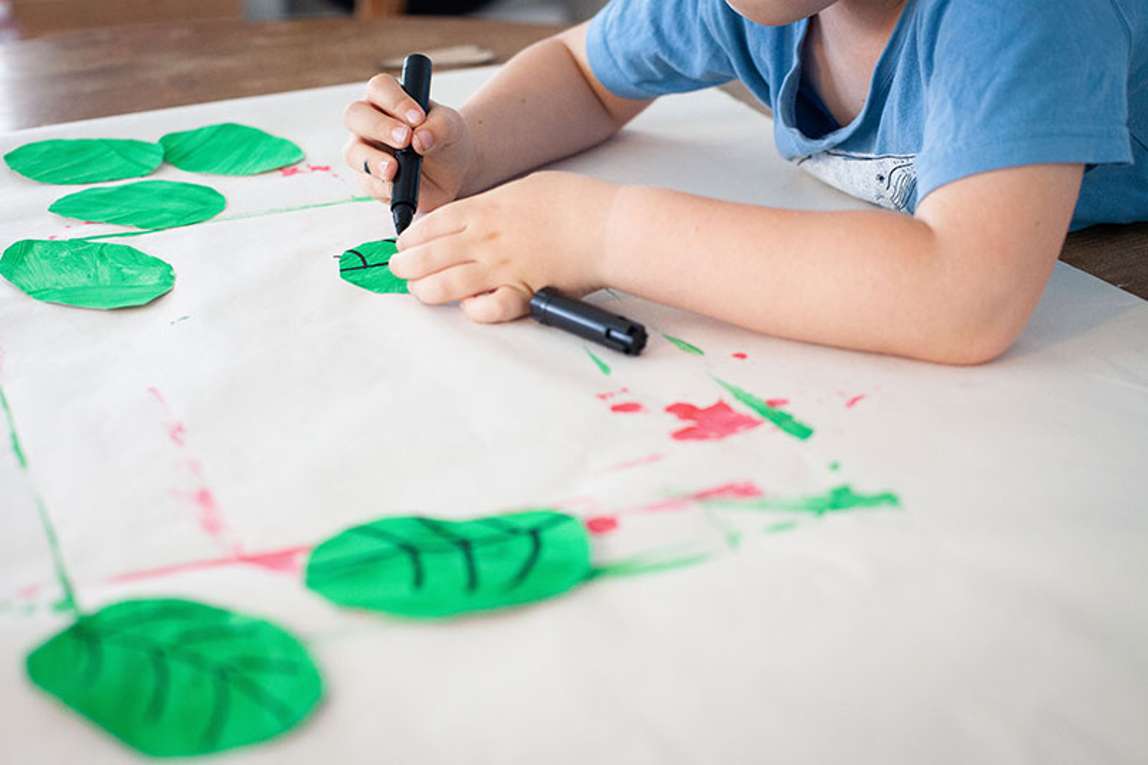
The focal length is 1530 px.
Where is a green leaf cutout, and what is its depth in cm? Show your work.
Position in the image: (180, 675)
Endpoints: (27, 660), (320, 689)
Size in the image = sqrt((320 - 27)**2 + (689 - 660)**2) = 294 px
Physical size ~ 9.3 cm
Depth = focal length * physical size / size in the image = 1530 * 9.3 / 294 = 48.4 cm
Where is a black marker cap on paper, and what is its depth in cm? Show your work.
Position in the image: (587, 322)
Endpoints: (531, 299), (645, 343)
Size in the image = sqrt((645 - 531)**2 + (343 - 299)**2) = 122 px
Physical size ~ 5.1 cm
Depth = focal length * physical size / size in the image = 1530 * 5.1 / 122 = 64.0 cm
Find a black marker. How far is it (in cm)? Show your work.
Position in the image: (409, 154)
Endpoints: (401, 233), (421, 53)
Size in the image = sqrt((421 - 401)**2 + (233 - 53)**2) = 181 px
Physical size ~ 8.6 cm
Depth = focal length * physical size / size in the image = 1530 * 8.6 / 181 = 72.7 cm
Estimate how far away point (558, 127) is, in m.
0.82
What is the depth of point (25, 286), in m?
0.67
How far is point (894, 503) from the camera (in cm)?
55.5
